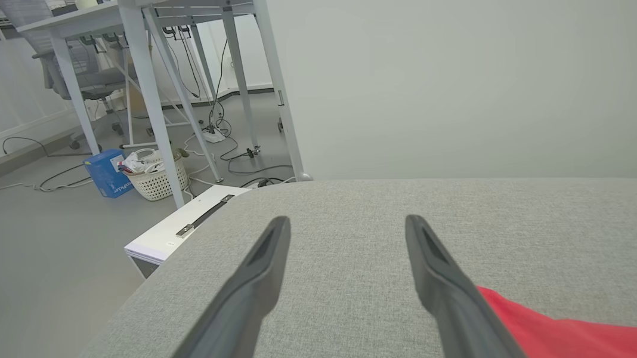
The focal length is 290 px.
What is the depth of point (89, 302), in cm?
90.8
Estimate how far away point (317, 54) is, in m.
0.598
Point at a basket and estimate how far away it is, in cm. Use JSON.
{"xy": [149, 182], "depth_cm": 132.0}
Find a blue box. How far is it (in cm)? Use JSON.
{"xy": [112, 181], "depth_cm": 144.1}
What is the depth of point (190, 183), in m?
1.454
